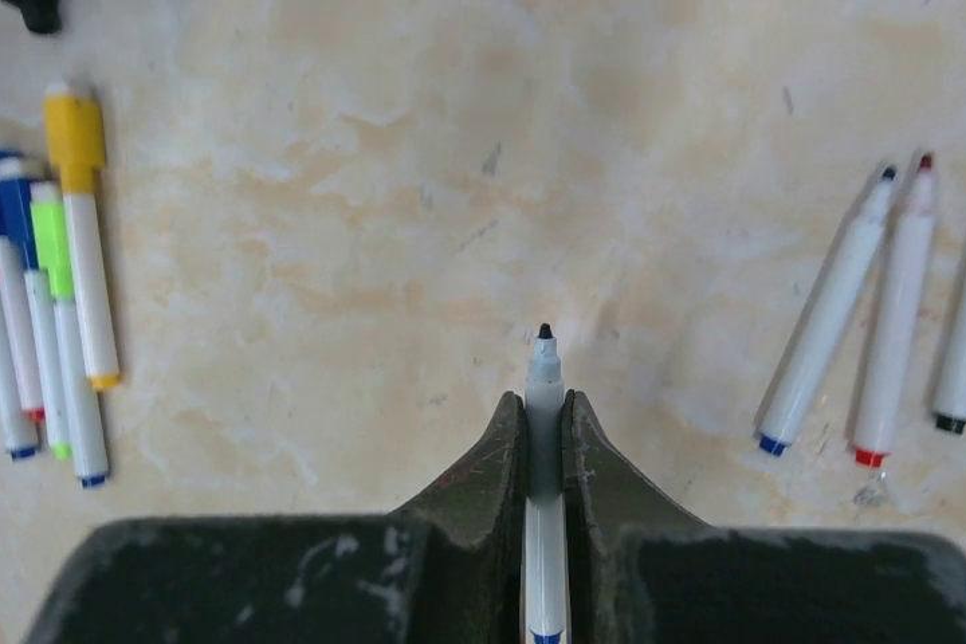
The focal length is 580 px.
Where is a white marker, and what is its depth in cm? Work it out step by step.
Location: (891, 341)
Endpoints: (867, 466), (929, 154)
Apparent size = √((929 − 867)² + (466 − 154)²) = 318 px
Actual size ≈ 8.8 cm
Depth = focal length × actual size / apparent size = 580 × 8.8 / 318 = 16.1 cm
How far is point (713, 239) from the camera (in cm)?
17.4
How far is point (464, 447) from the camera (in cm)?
19.6
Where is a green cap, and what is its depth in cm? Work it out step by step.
Location: (46, 208)
Endpoints: (43, 181), (59, 299)
Apparent size = √((59 − 43)² + (299 − 181)²) = 119 px
Actual size ≈ 4.3 cm
Depth = focal length × actual size / apparent size = 580 × 4.3 / 119 = 21.0 cm
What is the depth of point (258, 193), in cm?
20.5
